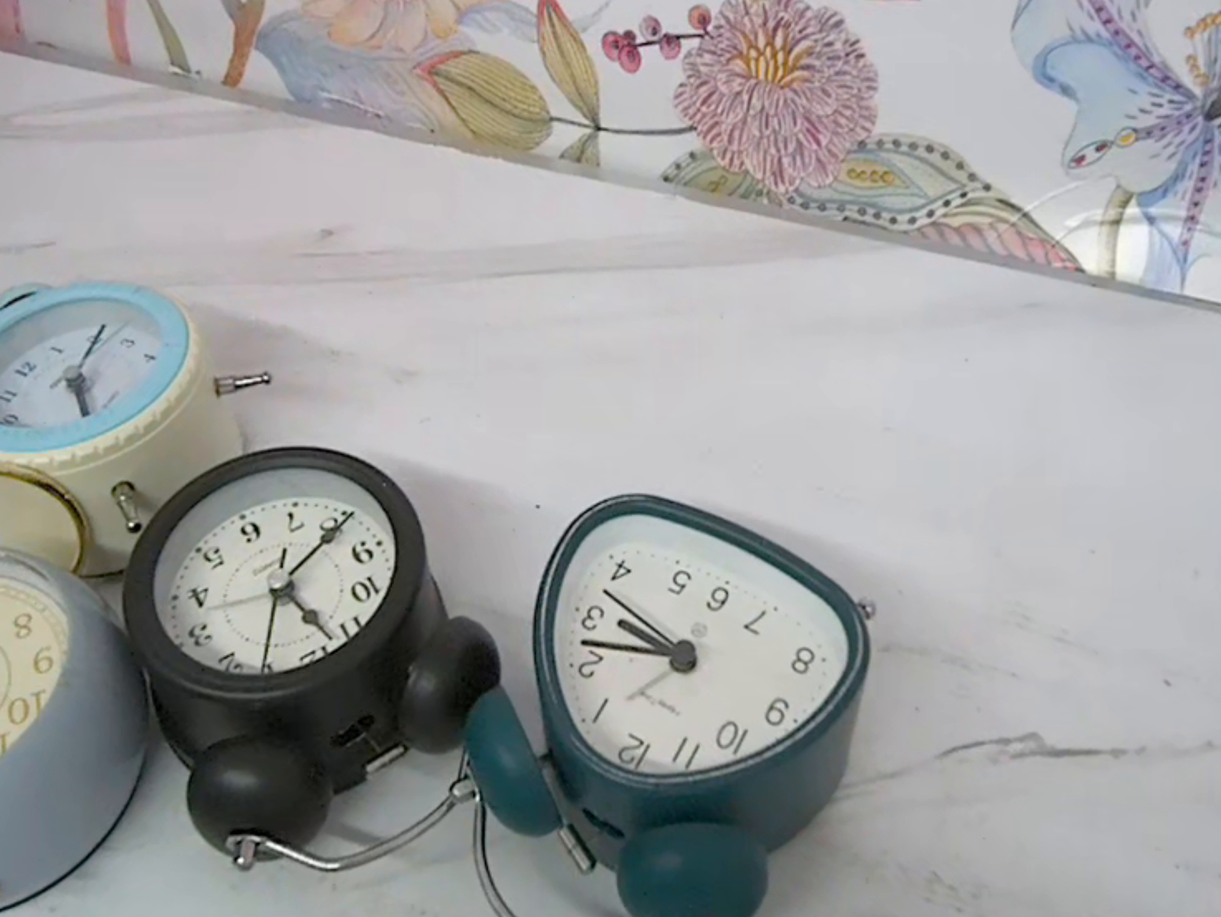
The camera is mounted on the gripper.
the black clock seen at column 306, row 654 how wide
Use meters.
About 0.080 meters across.
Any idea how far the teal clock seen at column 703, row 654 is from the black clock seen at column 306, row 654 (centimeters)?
Looks like 10.4 centimeters.
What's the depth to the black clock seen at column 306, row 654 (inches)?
It's about 11.6 inches away.
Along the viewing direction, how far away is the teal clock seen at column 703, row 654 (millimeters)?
It's about 282 millimeters away.
